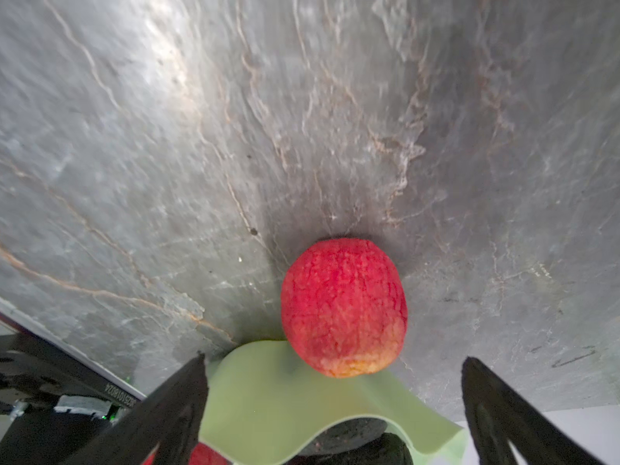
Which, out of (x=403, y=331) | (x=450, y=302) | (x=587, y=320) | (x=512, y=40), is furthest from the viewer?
(x=587, y=320)

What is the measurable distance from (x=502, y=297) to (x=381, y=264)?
0.115m

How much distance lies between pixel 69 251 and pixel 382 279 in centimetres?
13.5

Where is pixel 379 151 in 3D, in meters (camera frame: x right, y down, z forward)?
(0.025, -0.027, 0.091)

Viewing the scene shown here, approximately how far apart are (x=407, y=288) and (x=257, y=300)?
8.7 centimetres

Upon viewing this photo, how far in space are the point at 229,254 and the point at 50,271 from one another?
8.3 cm

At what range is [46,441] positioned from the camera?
20.1cm

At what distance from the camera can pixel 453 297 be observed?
0.158 metres

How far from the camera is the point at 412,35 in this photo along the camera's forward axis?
0.225 feet

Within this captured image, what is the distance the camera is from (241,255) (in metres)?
0.127

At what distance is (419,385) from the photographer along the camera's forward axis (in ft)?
0.887

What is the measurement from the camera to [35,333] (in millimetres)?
170

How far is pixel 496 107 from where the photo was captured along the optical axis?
0.265 ft

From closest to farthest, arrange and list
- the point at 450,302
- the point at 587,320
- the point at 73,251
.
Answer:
1. the point at 73,251
2. the point at 450,302
3. the point at 587,320

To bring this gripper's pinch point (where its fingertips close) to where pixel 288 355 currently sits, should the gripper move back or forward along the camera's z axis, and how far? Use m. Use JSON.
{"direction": "forward", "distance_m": 0.062}

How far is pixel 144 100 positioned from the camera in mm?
81

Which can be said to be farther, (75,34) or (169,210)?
(169,210)

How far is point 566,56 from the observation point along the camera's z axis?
71mm

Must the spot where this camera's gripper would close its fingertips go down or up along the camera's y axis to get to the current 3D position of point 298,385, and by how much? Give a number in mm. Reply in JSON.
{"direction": "down", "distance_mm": 22}

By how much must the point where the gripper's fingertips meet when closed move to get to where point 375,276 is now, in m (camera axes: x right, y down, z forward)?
(0.018, -0.032, 0.001)

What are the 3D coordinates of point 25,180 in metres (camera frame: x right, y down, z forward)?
(-0.098, -0.017, 0.100)

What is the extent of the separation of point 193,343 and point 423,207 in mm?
168

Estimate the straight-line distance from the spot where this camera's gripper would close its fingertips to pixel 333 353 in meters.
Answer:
0.009

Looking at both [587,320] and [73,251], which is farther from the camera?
[587,320]

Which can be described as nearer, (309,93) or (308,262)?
(309,93)

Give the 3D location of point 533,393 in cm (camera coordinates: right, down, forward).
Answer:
(28.8, 19.4, 31.7)

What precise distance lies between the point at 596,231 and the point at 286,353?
0.179m
